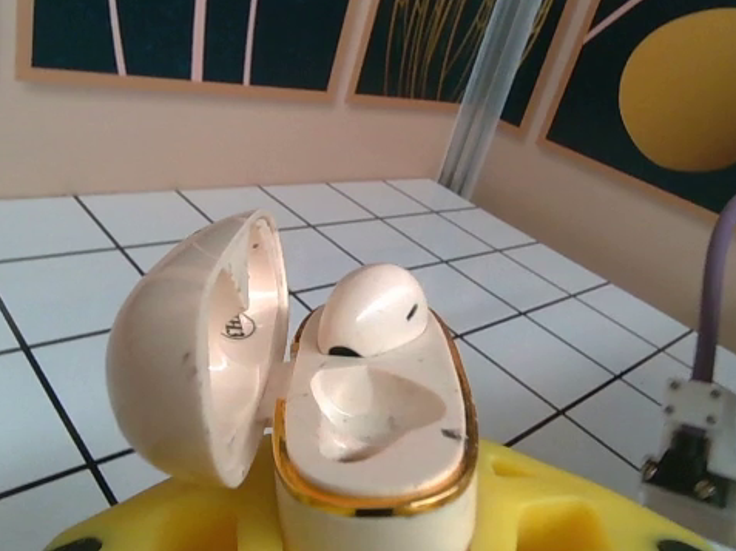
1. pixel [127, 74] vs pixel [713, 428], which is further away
pixel [127, 74]
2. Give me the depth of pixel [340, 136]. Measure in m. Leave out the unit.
0.726
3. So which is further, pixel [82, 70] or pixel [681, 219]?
pixel [681, 219]
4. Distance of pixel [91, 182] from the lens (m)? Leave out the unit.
0.543
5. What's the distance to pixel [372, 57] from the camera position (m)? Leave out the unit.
0.697
